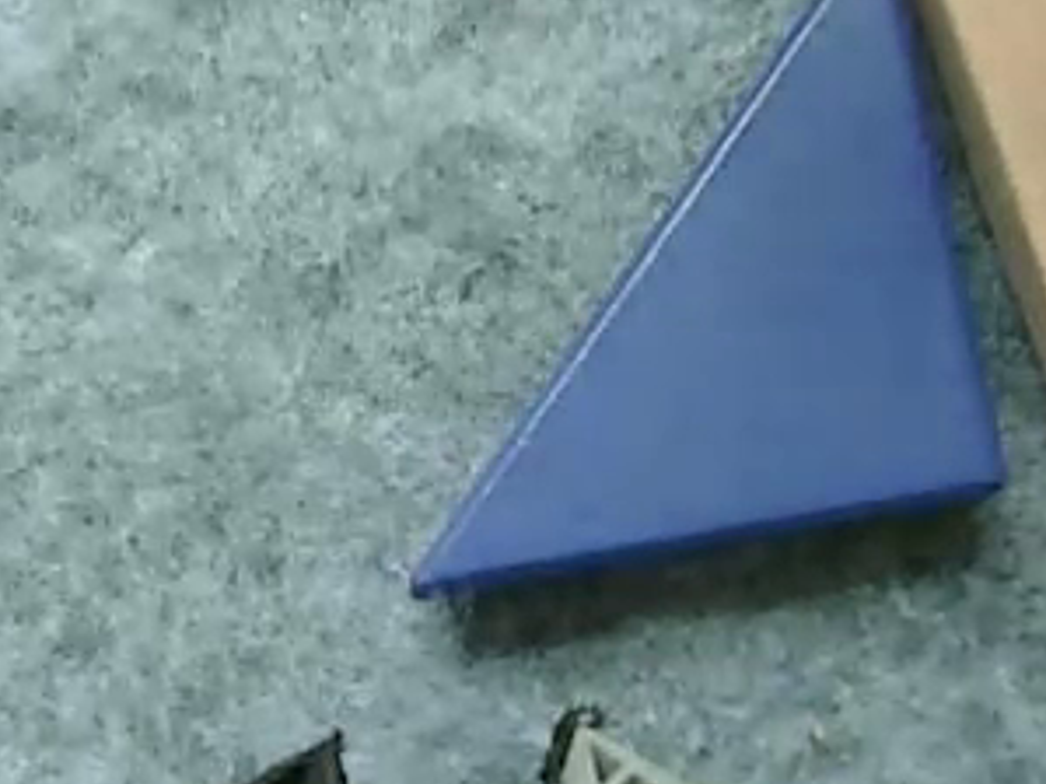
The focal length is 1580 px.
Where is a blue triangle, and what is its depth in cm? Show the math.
Location: (771, 379)
Opposite edges: (642, 256), (983, 495)
Apparent span = √((983 − 642)² + (495 − 256)²) = 416 px
True span ≈ 3.3 cm
Distance from the camera = focal length × true span / apparent span = 1580 × 3.3 / 416 = 12.5 cm
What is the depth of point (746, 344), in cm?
12.6
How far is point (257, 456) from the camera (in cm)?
14.1
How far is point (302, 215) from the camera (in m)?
0.142
